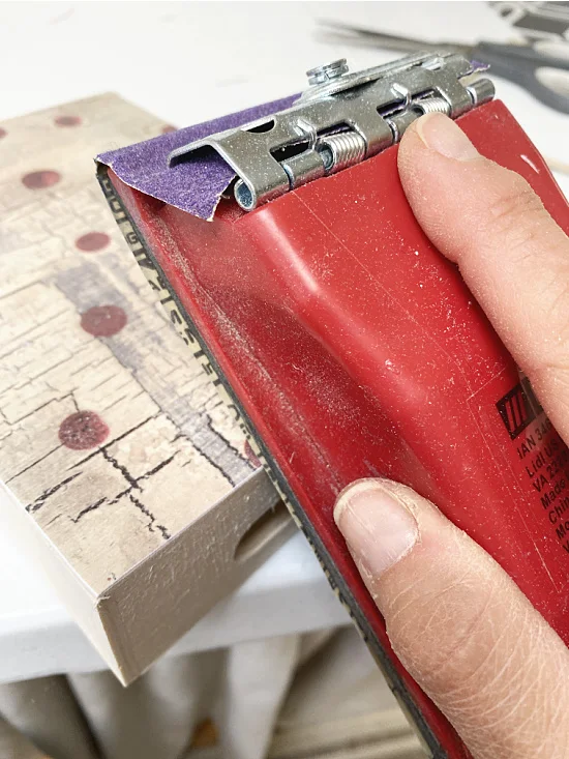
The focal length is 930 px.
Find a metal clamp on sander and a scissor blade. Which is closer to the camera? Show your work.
Metal clamp on sander: at (339, 121), depth ≈ 20.2 cm
Scissor blade: at (390, 39), depth ≈ 44.0 cm
Depths: 20.2 < 44.0
Closer: metal clamp on sander
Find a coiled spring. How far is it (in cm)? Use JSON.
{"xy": [341, 150], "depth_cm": 19.6}
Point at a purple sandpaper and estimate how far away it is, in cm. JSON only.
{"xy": [184, 176], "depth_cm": 19.6}
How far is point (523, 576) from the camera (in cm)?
19.8
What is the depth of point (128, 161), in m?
0.205
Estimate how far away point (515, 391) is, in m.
0.204
